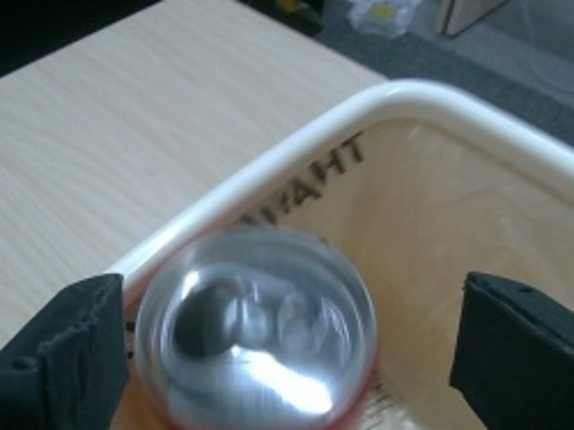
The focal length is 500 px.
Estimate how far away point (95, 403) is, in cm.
8.1
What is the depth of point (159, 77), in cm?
41.8
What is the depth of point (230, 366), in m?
0.111
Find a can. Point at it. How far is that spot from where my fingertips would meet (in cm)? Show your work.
Where the fingertips would meet: at (284, 305), depth: about 11.2 cm
Can: at (258, 334), depth: about 11.5 cm
Ahead = object depth - fingertip depth = 11.5 - 11.2 = 0.3 cm
Right of the fingertips: about -0.6 cm
Down from the fingertips: about 0.7 cm
Straight-line distance = sqrt(ahead^2 + right^2 + down^2) = sqrt(0.3^2 + (-0.6)^2 + 0.7^2) = 1.0 cm
